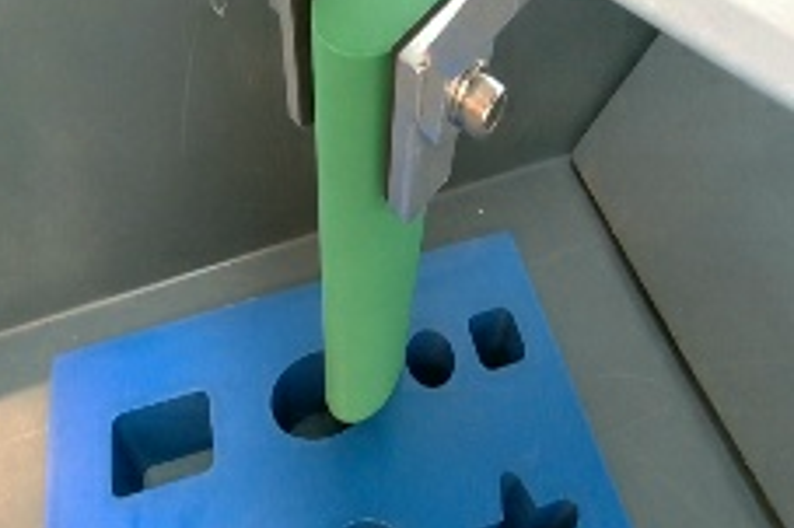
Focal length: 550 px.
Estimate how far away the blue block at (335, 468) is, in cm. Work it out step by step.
Real size ≈ 23.6 cm
Endpoints: (50, 468), (603, 468)
Size in the image = 603 - 50 = 553 px
Distance from the camera = focal length · real size / size in the image = 550 · 23.6 / 553 = 23.5 cm
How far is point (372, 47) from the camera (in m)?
0.116
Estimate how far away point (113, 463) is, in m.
0.235
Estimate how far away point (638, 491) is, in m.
0.277
